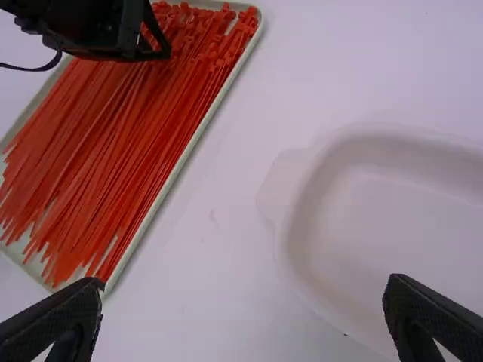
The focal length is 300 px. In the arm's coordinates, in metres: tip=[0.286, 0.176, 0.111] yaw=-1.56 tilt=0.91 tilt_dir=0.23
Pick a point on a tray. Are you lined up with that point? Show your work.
Tray: at (183, 154)
Spot straight below the gripper: (298, 306)
Error right in the image ≈ -0.098 m
Error up in the image ≈ 0.139 m
Image right, in the arm's axes = (cos(yaw), sin(yaw)) = (cos(-1.56), sin(-1.56)) = (0.011, -1.000)
Image up, in the arm's axes = (-sin(yaw), cos(yaw)) = (1.000, 0.011)
Move = error right * image right + error up * image up = -0.098 * (0.011, -1.000) + 0.139 * (1.000, 0.011) = (0.138, 0.100) m
New position = tip + move = (0.286, 0.176) + (0.138, 0.100) = (0.424, 0.276) m
Length of the move = sqrt(0.138^2 + 0.100^2) = 0.170 m
Lined up (within 0.02 m)? 0.170 >= 0.02, so no
